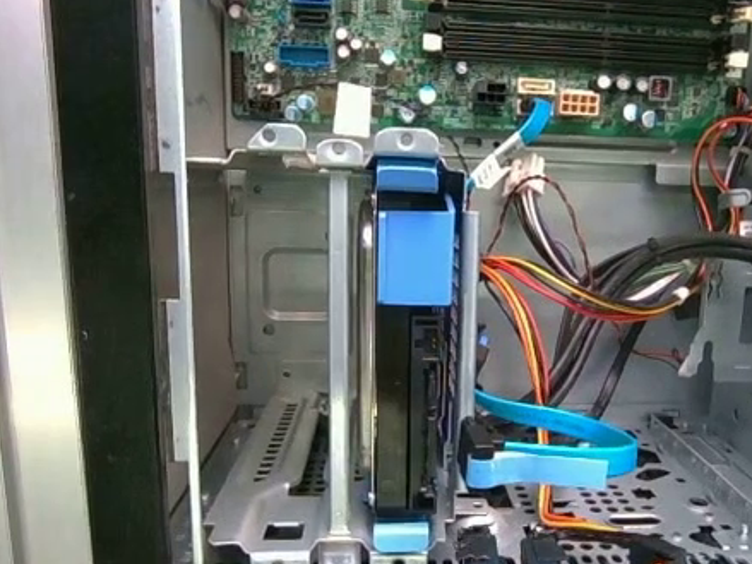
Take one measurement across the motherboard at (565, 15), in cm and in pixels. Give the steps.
Physical size ≈ 24.2 cm
Edge pixels: (227, 6), (751, 21)
Apparent size = √((751 − 227)² + (21 − 6)²) = 524 px
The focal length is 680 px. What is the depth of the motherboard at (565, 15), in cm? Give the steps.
Depth = focal length × physical size ÷ apparent size = 680 × 24.2 ÷ 524 = 31.4 cm
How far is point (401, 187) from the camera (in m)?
0.183
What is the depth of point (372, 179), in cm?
19.3
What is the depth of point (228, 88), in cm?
31.7
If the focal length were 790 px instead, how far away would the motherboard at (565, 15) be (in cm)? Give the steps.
Depth = focal length × physical size ÷ apparent size = 790 × 24.2 ÷ 524 = 36.5 cm
